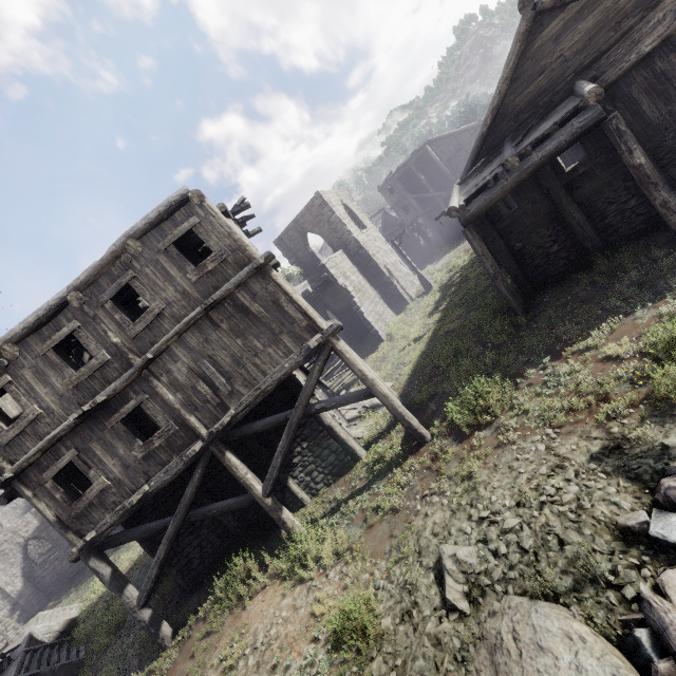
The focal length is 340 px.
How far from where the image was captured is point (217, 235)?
9.72m

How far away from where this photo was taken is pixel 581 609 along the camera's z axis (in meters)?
4.63

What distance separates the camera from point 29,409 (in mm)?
9383

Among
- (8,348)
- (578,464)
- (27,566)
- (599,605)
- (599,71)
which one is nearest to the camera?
(599,605)

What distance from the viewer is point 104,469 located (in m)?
9.60

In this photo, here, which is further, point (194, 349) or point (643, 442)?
point (194, 349)

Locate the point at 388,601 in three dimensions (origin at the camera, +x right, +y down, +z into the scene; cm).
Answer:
(100, 523, 671)

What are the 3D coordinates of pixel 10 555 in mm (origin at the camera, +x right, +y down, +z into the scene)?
(-29761, 19697, 30672)

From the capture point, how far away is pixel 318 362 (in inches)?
396

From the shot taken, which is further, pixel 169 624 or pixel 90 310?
pixel 169 624

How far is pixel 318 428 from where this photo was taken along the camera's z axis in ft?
40.4

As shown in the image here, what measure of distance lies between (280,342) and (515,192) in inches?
405

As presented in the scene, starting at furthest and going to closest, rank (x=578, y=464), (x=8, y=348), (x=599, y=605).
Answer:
(x=8, y=348) → (x=578, y=464) → (x=599, y=605)

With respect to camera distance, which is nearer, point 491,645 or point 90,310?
point 491,645

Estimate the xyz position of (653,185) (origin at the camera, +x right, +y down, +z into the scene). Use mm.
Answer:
(8439, -4085, 9047)

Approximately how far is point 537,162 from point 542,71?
327 cm

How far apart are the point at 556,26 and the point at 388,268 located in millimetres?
18375

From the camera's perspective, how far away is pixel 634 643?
13.1ft

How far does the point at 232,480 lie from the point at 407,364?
32.0ft

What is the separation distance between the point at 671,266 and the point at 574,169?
182 inches

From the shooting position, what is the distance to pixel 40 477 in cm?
934

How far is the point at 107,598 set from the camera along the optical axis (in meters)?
18.6

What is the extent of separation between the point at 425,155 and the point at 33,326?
39.8m
